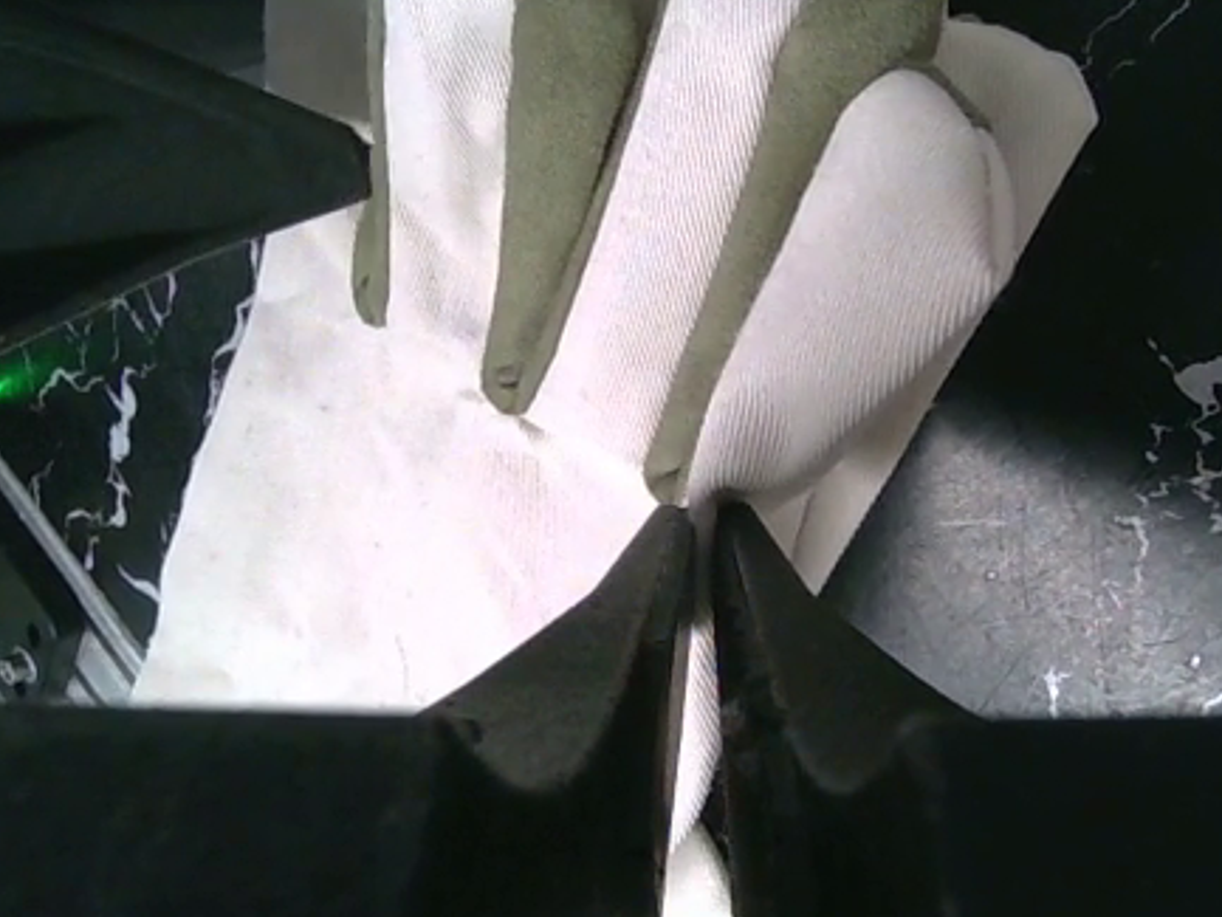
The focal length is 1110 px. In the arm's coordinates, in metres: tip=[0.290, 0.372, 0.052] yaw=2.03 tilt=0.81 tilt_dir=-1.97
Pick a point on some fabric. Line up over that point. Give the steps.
Fabric: pixel (695, 221)
Going straight down, the gripper lands at: (825, 458)
Offset right in the image: about -0.001 m
Offset up in the image: about 0.042 m
Image right, in the arm's axes = (cos(yaw), sin(yaw)) = (cos(2.03), sin(2.03)) = (-0.443, 0.896)
Image up, in the arm's axes = (-sin(yaw), cos(yaw)) = (-0.896, -0.443)
Move = offset right * image right + offset up * image up = -0.001 * (-0.443, 0.896) + 0.042 * (-0.896, -0.443) = (-0.037, -0.020) m
New position = tip + move = (0.290, 0.372) + (-0.037, -0.020) = (0.253, 0.352) m
Length of the move = sqrt((-0.037)^2 + (-0.020)^2) = 0.042 m
Lined up before the move (within 0.02 m)? 0.042 >= 0.02, so no
